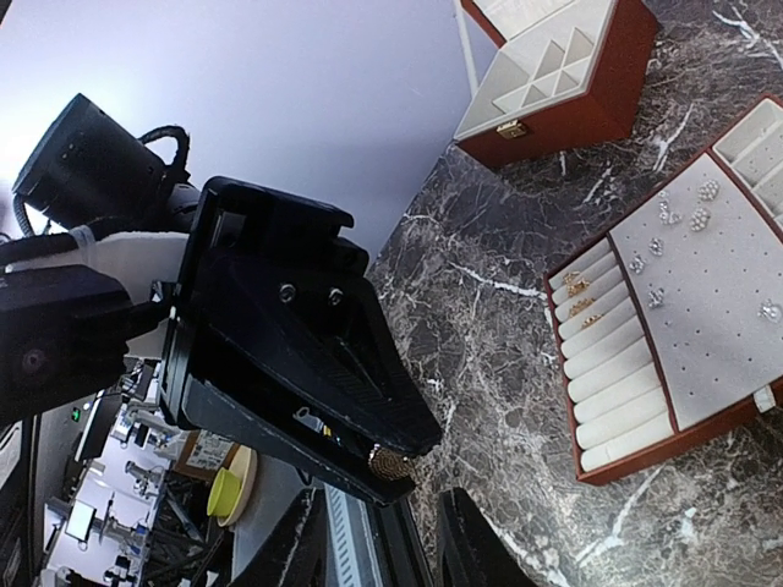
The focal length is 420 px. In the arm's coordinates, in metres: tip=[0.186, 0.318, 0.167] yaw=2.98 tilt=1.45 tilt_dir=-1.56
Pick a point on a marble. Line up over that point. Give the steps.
Marble: pixel (697, 519)
Spot straight below the gripper: (652, 549)
Offset right in the picture: about 0.028 m
Offset up in the picture: about 0.003 m
Picture right, in the arm's axes = (cos(yaw), sin(yaw)) = (cos(2.98), sin(2.98)) = (-0.987, 0.161)
Picture up, in the arm's axes = (-sin(yaw), cos(yaw)) = (-0.161, -0.987)
Move = offset right * picture right + offset up * picture up = 0.028 * (-0.987, 0.161) + 0.003 * (-0.161, -0.987) = (-0.028, 0.002) m
New position = tip + move = (0.186, 0.318) + (-0.028, 0.002) = (0.158, 0.320) m
Length of the move = sqrt((-0.028)^2 + 0.002^2) = 0.028 m
Lined up before moving (within 0.02 m)? 0.028 >= 0.02, so no
